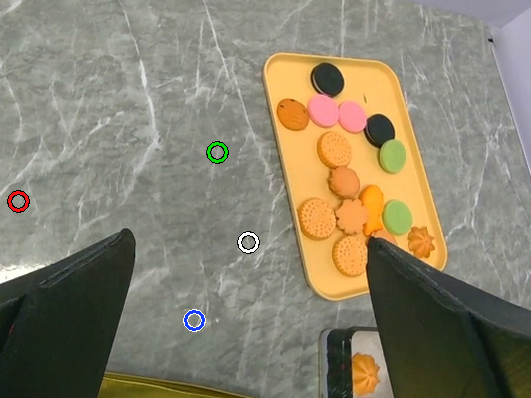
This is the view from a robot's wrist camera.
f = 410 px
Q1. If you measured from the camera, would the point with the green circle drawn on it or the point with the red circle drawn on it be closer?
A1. the point with the red circle drawn on it

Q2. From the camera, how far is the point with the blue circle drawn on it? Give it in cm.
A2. about 39.4 cm

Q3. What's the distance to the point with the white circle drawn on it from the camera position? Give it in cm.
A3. about 43.9 cm

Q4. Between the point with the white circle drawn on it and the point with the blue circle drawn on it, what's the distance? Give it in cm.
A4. about 9.8 cm

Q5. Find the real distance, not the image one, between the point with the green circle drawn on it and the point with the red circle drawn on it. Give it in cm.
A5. about 19.8 cm

